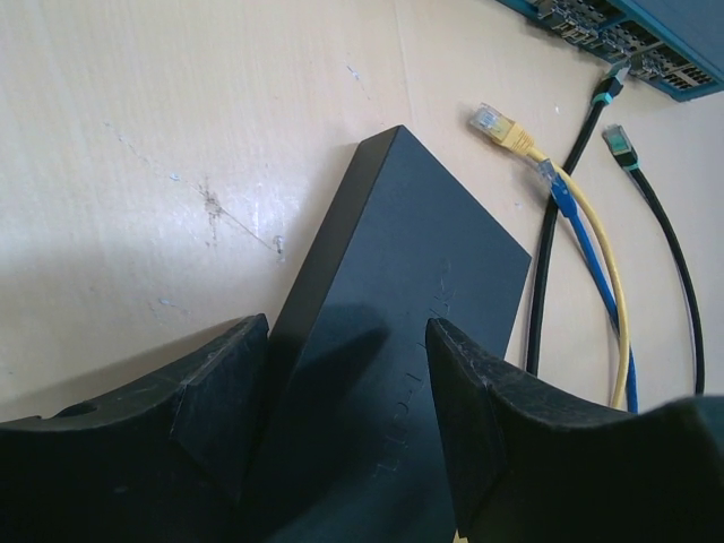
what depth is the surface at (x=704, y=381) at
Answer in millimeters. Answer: 435 millimeters
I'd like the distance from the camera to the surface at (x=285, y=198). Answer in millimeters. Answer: 160 millimeters
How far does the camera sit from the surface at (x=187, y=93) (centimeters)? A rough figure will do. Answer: 14 centimeters
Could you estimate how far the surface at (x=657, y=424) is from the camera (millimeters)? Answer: 38 millimeters
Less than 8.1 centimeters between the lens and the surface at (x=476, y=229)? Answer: no
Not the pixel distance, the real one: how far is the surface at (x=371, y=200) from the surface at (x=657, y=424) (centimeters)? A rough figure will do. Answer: 12 centimeters
